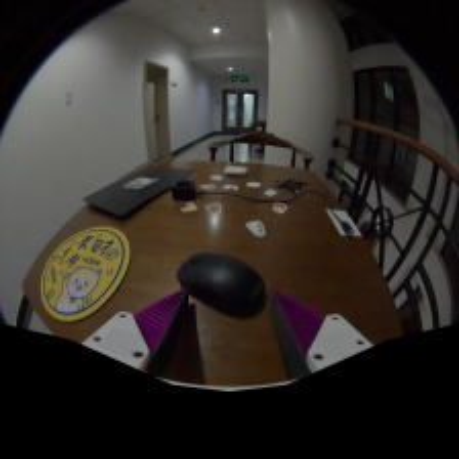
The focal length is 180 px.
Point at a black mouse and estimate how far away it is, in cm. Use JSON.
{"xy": [226, 283], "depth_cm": 18.2}
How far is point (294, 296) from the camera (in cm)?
20.4
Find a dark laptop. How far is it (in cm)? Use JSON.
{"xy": [115, 199], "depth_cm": 38.5}
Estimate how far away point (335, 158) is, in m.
1.269
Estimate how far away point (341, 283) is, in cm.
21.3
